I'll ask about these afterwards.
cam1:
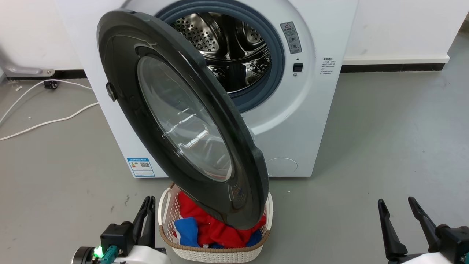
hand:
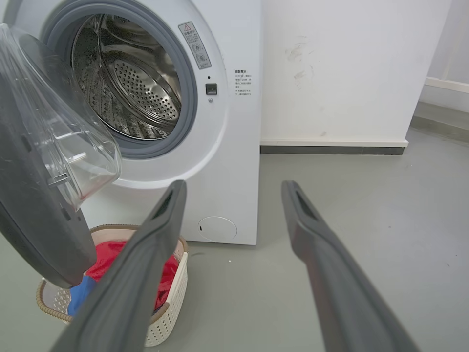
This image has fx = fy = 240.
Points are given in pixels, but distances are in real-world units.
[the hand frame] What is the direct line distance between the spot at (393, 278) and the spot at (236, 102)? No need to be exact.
63 cm

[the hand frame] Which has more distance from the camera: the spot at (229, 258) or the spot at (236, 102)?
the spot at (229, 258)

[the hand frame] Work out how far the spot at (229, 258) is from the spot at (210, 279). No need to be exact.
8 cm

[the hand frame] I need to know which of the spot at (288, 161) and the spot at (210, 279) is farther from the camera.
the spot at (288, 161)

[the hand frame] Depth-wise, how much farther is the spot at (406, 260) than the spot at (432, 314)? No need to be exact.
13 cm

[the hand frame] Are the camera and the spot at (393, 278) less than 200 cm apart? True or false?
true

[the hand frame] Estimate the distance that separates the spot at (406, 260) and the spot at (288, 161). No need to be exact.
60 cm

